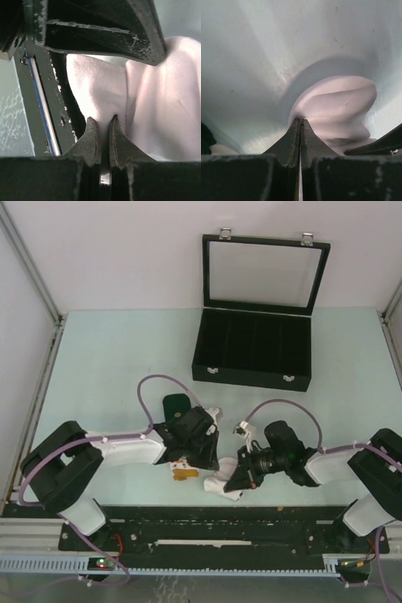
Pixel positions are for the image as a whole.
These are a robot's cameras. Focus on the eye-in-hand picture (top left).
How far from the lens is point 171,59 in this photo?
119mm

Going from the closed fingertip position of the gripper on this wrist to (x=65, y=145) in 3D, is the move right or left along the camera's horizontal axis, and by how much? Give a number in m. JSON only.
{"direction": "left", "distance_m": 0.050}

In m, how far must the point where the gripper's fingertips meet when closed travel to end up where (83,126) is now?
0.084

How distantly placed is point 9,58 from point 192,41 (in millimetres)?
106

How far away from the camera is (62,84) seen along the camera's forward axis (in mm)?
247

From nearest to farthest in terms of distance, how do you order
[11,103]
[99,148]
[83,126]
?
[99,148], [83,126], [11,103]

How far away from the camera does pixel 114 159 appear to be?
70 mm

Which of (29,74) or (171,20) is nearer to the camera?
(171,20)

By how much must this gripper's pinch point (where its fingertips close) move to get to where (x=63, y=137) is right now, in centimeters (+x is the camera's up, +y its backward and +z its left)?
(-3.1, -8.9, 5.3)

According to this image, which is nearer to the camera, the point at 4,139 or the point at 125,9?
the point at 125,9

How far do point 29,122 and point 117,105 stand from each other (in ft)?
0.738

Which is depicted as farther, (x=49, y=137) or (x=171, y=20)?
(x=49, y=137)

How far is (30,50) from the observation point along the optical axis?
1.027 ft

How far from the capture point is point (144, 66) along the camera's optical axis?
0.139 meters

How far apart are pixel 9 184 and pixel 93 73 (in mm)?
109

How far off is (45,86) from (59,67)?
0.134 ft

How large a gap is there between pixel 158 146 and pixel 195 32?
82 mm

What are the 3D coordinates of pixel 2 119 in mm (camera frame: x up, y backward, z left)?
(-46, -443, 236)

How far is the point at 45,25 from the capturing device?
0.089 m

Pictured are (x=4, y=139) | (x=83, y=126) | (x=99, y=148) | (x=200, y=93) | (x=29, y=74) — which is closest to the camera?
(x=99, y=148)

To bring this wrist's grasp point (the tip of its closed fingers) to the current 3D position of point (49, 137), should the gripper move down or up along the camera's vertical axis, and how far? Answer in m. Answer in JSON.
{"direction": "down", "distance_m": 0.037}

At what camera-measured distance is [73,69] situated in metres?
0.135

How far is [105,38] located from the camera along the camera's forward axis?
0.112 metres

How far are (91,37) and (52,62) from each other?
0.524ft

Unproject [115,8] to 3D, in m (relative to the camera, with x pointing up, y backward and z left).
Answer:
(0.046, -0.089, -0.008)

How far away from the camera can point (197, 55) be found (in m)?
0.109

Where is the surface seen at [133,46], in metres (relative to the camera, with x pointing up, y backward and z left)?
(0.034, -0.113, -0.021)
